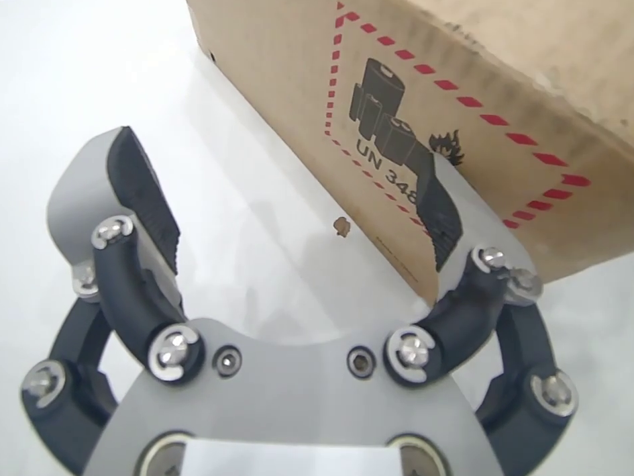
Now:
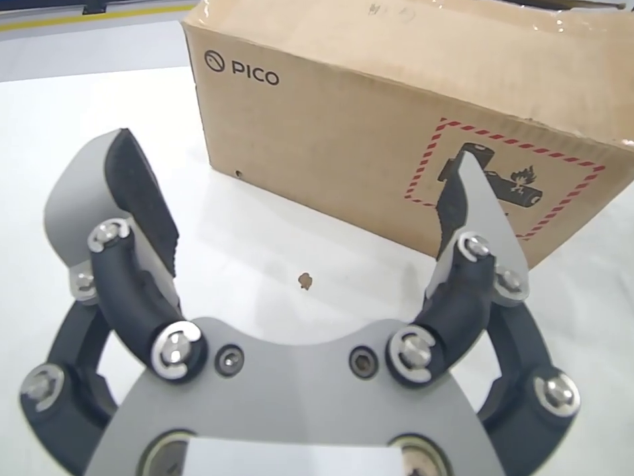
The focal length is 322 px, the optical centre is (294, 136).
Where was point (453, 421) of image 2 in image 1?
on the gripper
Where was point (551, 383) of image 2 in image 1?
on the gripper
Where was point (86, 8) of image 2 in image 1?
out of view
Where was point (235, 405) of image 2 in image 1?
on the gripper
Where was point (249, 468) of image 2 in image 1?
on the gripper
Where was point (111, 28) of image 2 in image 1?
out of view
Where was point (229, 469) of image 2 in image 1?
on the gripper
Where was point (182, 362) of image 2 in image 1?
on the gripper
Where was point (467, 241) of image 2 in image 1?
on the gripper
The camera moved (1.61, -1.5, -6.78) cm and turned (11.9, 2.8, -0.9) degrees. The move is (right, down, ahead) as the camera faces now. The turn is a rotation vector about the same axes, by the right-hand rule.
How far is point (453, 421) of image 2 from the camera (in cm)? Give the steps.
In image 1: it moves with the camera, so can't triangulate
Depth ≈ 5.2 cm
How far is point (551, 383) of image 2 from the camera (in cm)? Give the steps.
In image 1: it moves with the camera, so can't triangulate
Depth ≈ 6.2 cm
